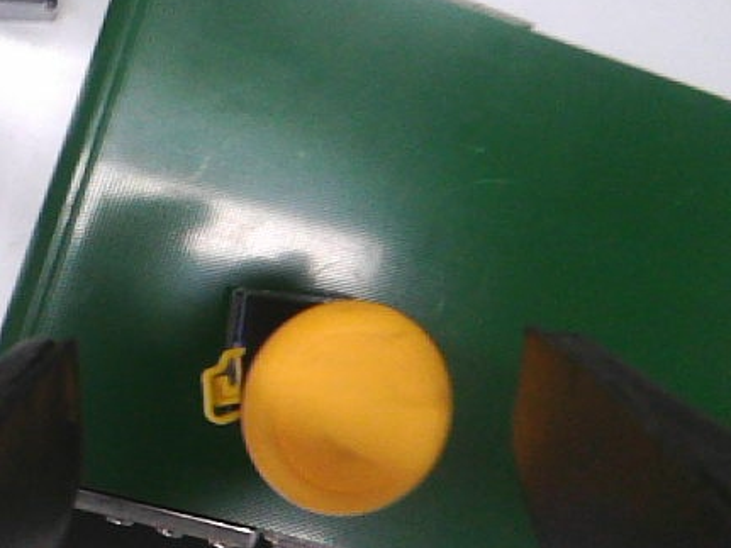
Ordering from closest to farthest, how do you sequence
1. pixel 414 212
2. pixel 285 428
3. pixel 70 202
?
pixel 285 428, pixel 70 202, pixel 414 212

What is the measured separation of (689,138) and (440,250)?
7.9 cm

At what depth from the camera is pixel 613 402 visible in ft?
0.326

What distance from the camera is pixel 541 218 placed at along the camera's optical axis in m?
0.235

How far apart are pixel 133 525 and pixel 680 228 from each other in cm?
17.1

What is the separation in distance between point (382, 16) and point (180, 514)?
0.140 meters

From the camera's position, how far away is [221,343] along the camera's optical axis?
21.7 centimetres

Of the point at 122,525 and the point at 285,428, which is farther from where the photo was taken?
the point at 122,525

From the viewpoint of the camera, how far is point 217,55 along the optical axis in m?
0.210

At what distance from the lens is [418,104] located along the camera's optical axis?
0.224m

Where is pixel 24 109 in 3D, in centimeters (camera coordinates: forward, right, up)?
(26.1, -11.1, 5.3)

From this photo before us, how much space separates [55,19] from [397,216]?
0.438ft

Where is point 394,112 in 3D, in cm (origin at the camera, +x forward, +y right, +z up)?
(22.3, 0.8, 4.3)

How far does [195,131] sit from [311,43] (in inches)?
1.52

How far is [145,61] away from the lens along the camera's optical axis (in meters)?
0.205

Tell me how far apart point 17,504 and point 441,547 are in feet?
0.529

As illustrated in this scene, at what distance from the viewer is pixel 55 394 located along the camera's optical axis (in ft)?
0.347

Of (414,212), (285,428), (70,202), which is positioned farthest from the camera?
(414,212)

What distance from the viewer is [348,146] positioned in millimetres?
221

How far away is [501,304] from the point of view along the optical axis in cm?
23.4

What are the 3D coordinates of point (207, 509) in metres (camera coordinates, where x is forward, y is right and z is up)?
(0.218, -0.041, -0.060)

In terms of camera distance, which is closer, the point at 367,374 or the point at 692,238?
the point at 367,374

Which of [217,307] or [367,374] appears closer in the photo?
[367,374]
